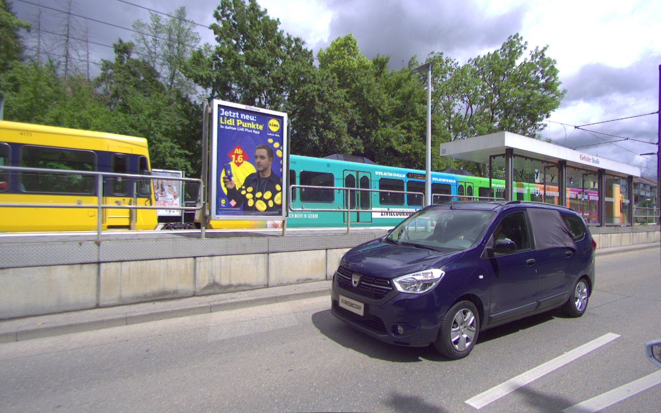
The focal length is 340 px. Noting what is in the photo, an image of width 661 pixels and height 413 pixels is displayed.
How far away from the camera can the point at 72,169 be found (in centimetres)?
449

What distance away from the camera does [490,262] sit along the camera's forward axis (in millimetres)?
3744

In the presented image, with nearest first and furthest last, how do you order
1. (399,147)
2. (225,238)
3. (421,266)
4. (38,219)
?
(421,266)
(225,238)
(38,219)
(399,147)

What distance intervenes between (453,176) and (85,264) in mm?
16363

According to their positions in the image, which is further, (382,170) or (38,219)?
(382,170)

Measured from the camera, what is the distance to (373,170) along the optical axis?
14487 mm

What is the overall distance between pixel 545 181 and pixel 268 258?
71621 mm

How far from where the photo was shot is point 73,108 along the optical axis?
49.7 feet

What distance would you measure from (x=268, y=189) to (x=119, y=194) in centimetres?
580

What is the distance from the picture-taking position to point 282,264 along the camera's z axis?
5.99 m

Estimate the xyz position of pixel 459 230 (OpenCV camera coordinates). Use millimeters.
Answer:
(2104, 336, 5625)

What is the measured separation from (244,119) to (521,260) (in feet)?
15.1

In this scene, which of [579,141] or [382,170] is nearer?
[382,170]

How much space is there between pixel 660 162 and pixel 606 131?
3.23 metres

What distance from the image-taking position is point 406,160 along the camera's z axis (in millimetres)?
23083

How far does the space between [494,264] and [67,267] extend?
17.2 feet

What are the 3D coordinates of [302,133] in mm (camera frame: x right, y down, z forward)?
(-1675, -4005, 18753)

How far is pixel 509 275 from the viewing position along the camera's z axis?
3.95 meters

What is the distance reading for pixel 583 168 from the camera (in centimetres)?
1374

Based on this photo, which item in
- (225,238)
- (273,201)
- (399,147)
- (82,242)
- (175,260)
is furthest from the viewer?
(399,147)

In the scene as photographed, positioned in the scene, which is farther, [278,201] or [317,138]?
[317,138]

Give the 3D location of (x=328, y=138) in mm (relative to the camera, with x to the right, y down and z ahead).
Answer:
(-257, -3528, 17717)

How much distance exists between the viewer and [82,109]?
14.4 metres
